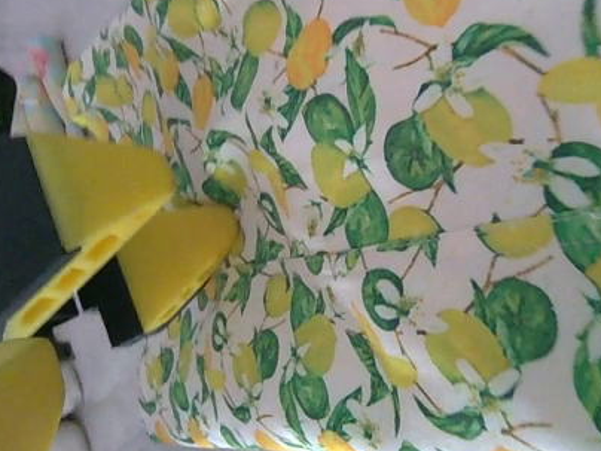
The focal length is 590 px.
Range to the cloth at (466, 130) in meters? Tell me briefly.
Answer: Close to 0.145m.
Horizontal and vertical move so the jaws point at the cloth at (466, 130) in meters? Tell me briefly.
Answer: I'd say 0.030m right and 0.012m up.
